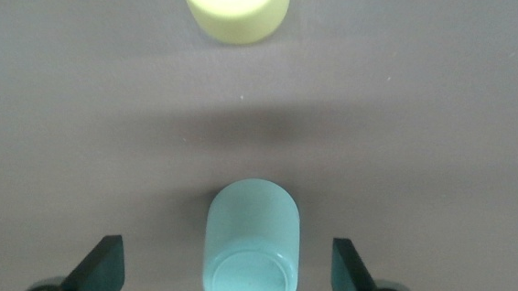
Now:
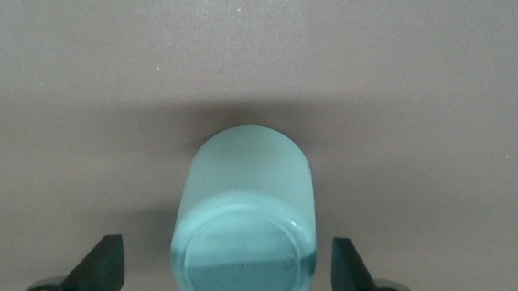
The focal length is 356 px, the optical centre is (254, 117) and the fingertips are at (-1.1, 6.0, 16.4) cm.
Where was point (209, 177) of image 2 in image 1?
[224, 225]
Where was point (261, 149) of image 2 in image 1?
[260, 201]
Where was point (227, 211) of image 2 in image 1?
[237, 251]
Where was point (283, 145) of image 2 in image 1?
[277, 194]
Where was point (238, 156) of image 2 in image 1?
[244, 207]
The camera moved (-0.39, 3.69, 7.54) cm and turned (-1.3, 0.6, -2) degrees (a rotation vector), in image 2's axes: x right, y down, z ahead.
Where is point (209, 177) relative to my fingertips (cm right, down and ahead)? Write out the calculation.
Match in image 1: (224, 225)
Lens distortion: small
Without the rotation = (224, 225) rotated by (1.3, -0.6, 2) degrees = (217, 215)
Disparity in y = 215 - 177 = 38 px
Pixels from centre = 215 - 117 = 98 px
Depth = (focal length · move down - pixels from centre · move ahead) / disparity = (356 · 3.69 - 98 · 7.54) / 38 = (1313.64 - 738.92) / 38 = 574.72 / 38 = 15.1 cm
Right of the camera = (x - centre x) · depth / focal length = (209 - 254) · 15.1 / 356 = -1.9 cm
Down from the camera = (y - centre y) · depth / focal length = (177 - 117) · 15.1 / 356 = 2.5 cm
From the fingertips = (right, down, depth) - fingertips = (-1.9, 2.5, 15.1) - (-1.1, 6.0, 16.4) = (-0.8, -3.5, -1.3) cm
Between the fingers? no
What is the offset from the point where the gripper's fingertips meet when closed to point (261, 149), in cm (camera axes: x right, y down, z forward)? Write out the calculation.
Match in image 1: (260, 201)
Lens distortion: small
Without the rotation = (260, 201) rotated by (1.3, -0.6, 2) degrees = (253, 193)
Disparity in y = 193 - 149 = 44 px
Pixels from centre = 193 - 117 = 76 px
Depth = (focal length · move down - pixels from centre · move ahead) / disparity = (356 · 3.69 - 76 · 7.54) / 44 = (1313.64 - 573.04) / 44 = 740.6 / 44 = 16.8 cm
Right of the camera = (x - centre x) · depth / focal length = (261 - 254) · 16.8 / 356 = 0.3 cm
Down from the camera = (y - centre y) · depth / focal length = (149 - 117) · 16.8 / 356 = 1.5 cm
From the fingertips = (right, down, depth) - fingertips = (0.3, 1.5, 16.8) - (-1.1, 6.0, 16.4) = (1.4, -4.5, 0.4) cm
Between the fingers? no
